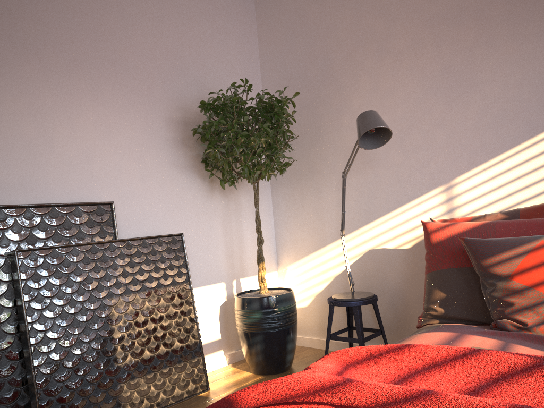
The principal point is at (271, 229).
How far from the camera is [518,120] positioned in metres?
2.65

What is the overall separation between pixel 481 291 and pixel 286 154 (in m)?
2.08

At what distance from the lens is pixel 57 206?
2.57m

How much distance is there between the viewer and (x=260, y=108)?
126 inches

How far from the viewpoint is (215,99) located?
301 cm

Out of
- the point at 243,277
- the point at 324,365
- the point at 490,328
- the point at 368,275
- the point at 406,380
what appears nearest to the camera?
the point at 406,380

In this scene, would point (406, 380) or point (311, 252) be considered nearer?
point (406, 380)

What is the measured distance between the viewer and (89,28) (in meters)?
2.85

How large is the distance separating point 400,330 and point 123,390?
184 cm

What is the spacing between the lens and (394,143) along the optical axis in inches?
125

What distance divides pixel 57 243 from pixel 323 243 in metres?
1.90

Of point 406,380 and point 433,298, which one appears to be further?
point 433,298

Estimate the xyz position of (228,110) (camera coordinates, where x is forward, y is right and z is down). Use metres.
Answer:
(3.06, -0.28, -0.78)

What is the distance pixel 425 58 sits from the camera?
2988 mm

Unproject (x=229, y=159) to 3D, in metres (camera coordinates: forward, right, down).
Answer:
(3.14, -0.29, -0.47)

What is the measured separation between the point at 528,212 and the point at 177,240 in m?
2.04

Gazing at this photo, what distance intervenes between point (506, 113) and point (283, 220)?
6.00ft

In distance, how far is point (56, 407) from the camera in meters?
2.34

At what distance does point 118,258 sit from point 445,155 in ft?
6.84

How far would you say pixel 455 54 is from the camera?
9.39 feet

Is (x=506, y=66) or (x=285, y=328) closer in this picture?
(x=506, y=66)

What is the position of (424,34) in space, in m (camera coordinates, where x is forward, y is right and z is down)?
(2.98, 0.97, -1.24)

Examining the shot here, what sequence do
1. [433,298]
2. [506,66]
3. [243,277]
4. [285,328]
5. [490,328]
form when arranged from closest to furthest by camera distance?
1. [490,328]
2. [433,298]
3. [506,66]
4. [285,328]
5. [243,277]
